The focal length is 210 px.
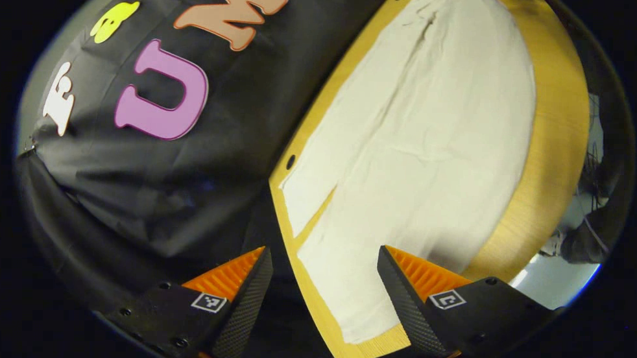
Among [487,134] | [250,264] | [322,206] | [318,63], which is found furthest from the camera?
[318,63]

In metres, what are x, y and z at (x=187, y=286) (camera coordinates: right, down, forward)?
(-0.070, 0.068, 0.081)

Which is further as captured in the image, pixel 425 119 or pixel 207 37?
pixel 207 37

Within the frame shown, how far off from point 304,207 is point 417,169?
28.4cm

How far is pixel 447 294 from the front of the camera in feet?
0.223

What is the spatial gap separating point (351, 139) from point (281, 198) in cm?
31.0

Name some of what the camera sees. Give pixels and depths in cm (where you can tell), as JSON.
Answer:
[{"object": "yellow wooden table", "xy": [556, 120]}, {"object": "black cloth wall", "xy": [167, 185], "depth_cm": 52.3}]

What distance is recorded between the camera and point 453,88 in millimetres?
205

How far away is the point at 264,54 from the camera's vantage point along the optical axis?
509 millimetres

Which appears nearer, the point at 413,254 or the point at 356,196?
the point at 413,254

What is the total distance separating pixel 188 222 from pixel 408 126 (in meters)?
0.694

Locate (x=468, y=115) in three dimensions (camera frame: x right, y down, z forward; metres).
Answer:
(0.172, -0.078, 0.181)

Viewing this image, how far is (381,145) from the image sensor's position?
12.06 inches

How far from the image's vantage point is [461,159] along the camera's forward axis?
0.181m

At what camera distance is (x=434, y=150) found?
0.217 meters

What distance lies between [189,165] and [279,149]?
30.5cm

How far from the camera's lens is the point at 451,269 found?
0.150 m

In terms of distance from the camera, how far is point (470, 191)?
163 millimetres
